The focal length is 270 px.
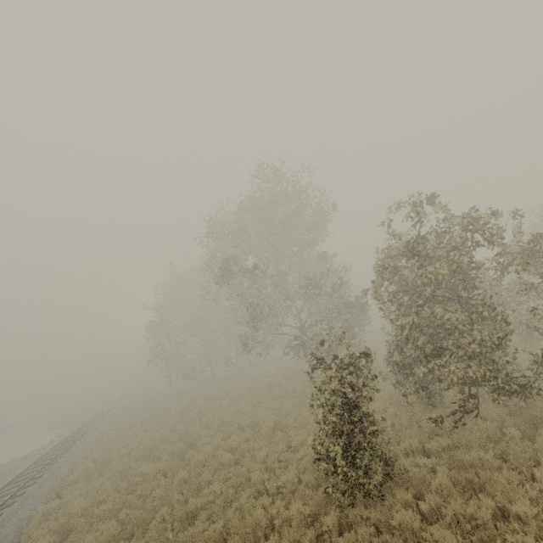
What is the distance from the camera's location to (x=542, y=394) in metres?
9.19

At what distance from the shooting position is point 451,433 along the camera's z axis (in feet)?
28.6

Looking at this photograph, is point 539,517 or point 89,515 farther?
point 89,515

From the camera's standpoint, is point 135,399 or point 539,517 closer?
point 539,517

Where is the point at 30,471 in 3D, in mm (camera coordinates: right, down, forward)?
(-16113, 13385, 18188)

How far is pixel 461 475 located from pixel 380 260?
6476 millimetres

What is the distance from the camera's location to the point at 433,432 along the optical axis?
9.21 metres

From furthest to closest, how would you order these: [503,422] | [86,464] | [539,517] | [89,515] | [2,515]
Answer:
[86,464] → [2,515] → [89,515] → [503,422] → [539,517]

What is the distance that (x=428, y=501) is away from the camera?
6102mm

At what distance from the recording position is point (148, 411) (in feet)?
95.9

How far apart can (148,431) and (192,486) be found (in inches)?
545

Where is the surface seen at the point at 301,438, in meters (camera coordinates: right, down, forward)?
(1.22, 6.74, 10.97)

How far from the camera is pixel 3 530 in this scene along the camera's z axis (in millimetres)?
10945

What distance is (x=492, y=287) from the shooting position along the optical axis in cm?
918

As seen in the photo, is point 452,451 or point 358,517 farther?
point 452,451

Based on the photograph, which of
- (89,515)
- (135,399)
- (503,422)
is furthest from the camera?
(135,399)

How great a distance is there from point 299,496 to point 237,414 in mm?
10558

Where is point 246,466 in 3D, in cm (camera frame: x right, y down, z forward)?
(-93, 722, 1007)

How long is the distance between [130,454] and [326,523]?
50.6 ft

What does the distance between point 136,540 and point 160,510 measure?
97 centimetres

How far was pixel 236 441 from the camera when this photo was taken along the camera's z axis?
40.6 feet

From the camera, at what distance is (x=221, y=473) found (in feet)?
33.7

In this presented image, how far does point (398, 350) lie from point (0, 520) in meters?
18.5
